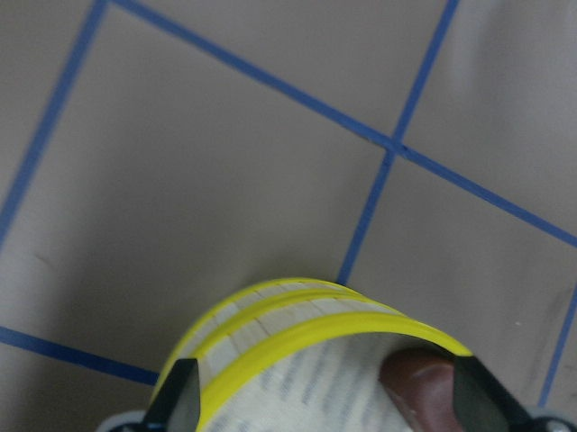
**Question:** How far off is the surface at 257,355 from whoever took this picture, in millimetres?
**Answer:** Roughly 204 millimetres from the viewpoint.

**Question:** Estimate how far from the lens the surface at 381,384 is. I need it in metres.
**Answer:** About 0.258 metres from the camera.

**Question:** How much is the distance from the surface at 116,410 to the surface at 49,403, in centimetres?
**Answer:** Best guess: 4.5 centimetres.

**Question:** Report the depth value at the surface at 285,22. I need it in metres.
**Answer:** Close to 0.329 metres.

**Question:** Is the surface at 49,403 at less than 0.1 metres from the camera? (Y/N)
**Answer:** N

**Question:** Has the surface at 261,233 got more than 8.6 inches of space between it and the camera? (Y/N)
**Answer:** Y

